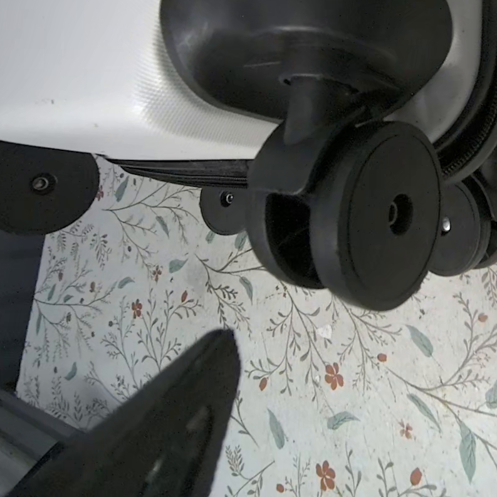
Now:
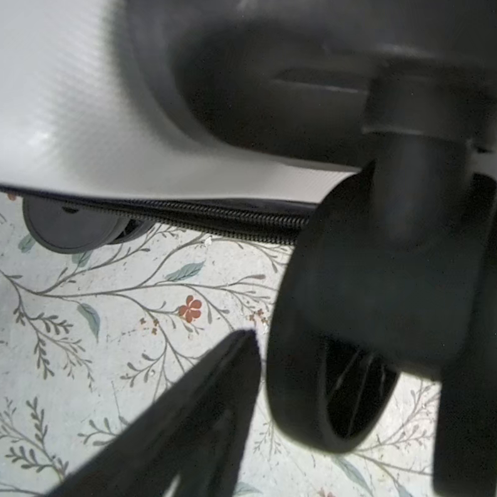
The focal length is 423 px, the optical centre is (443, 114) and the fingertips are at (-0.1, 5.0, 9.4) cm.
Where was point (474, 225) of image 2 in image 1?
[335, 123]
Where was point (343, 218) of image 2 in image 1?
[273, 138]
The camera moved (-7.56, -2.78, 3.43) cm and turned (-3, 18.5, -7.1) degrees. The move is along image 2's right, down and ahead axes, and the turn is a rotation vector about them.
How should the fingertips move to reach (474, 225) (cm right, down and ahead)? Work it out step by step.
Match in image 1: (335, 123)
Lens distortion: small
Corrected for the turn = (335, 123) rotated by (3, -18.5, 7.1) degrees = (171, 75)
Shift in x = 171 − 474 = -303 px
Pixels from centre = 171 − 443 = -272 px
Depth = (focal length × move right − pixels from centre × move ahead) ÷ shift = (423 × (-7.56) − (-272) × 3.43) ÷ (-303) = (-3197.88 − (-932.96)) ÷ (-303) = -2264.92 ÷ (-303) = 7.5 cm
Right of the camera ≈ 0.5 cm
Down from the camera ≈ 1.8 cm
Offset = (right, down, depth) − fingertips = (0.5, 1.8, 7.5) − (-0.1, 5.0, 9.4) = (0.6, -3.2, -1.9) cm
Between the fingers? no
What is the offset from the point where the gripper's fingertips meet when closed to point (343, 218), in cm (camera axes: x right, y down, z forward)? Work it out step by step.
Match in image 1: (273, 138)
Lens distortion: small
Corrected for the turn = (273, 138) rotated by (3, -18.5, 7.1) degrees = (83, 83)
Shift in x = 83 − 343 = -260 px
Pixels from centre = 83 − 443 = -360 px
Depth = (focal length × move right − pixels from centre × move ahead) ÷ shift = (423 × (-7.56) − (-360) × 3.43) ÷ (-260) = (-3197.88 − (-1234.8)) ÷ (-260) = -1963.08 ÷ (-260) = 7.6 cm
Right of the camera ≈ -1.8 cm
Down from the camera ≈ 1.7 cm
Offset = (right, down, depth) − fingertips = (-1.8, 1.7, 7.6) − (-0.1, 5.0, 9.4) = (-1.7, -3.3, -1.8) cm
Between the fingers? no
